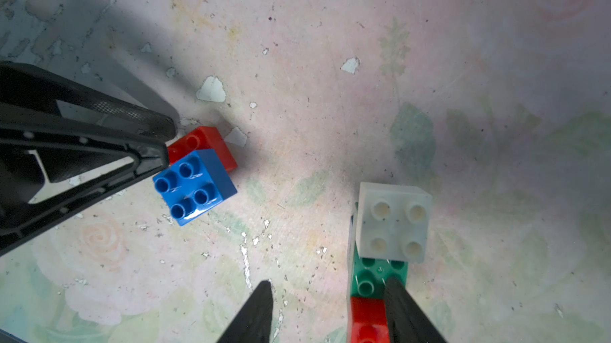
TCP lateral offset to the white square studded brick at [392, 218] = Right: 3 cm
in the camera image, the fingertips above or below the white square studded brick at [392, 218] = Below
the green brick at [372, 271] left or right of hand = Right
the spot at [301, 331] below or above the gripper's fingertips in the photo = Below
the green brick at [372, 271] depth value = 13 cm
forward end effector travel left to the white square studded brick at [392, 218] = 2 cm
